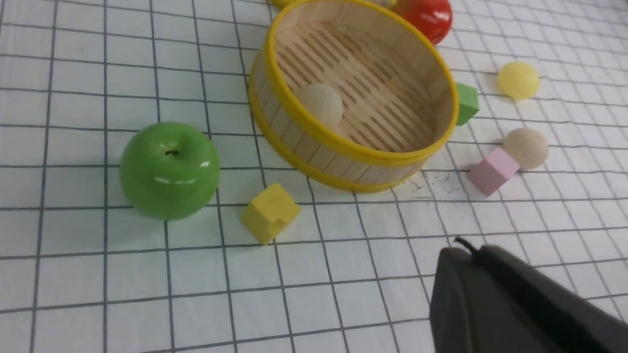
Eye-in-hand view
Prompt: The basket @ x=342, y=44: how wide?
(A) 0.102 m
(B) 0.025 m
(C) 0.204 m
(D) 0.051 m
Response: (C)

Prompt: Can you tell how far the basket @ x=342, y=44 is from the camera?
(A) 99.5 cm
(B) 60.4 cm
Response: (B)

